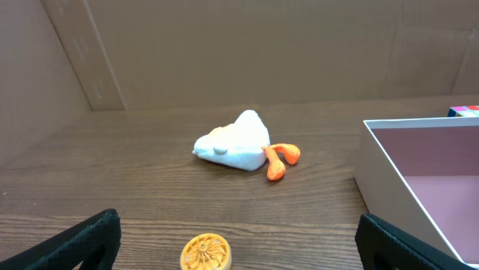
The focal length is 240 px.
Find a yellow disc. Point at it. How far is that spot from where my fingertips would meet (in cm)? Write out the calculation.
Where the fingertips would meet: at (238, 222), depth ≈ 9.5 cm
Yellow disc: at (206, 250), depth ≈ 24.6 cm
Forward = object depth - fingertip depth = 24.6 - 9.5 = 15.1 cm
Right of the fingertips ≈ -3.3 cm
Down from the fingertips ≈ 8.3 cm
Distance = √(forward² + right² + down²) = √(15.1² + (-3.3)² + 8.3²) = 17.5 cm
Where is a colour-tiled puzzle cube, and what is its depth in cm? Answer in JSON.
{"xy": [459, 111], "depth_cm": 37.0}
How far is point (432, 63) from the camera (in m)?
0.522
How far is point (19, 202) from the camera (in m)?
0.378
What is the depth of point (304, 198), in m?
0.326
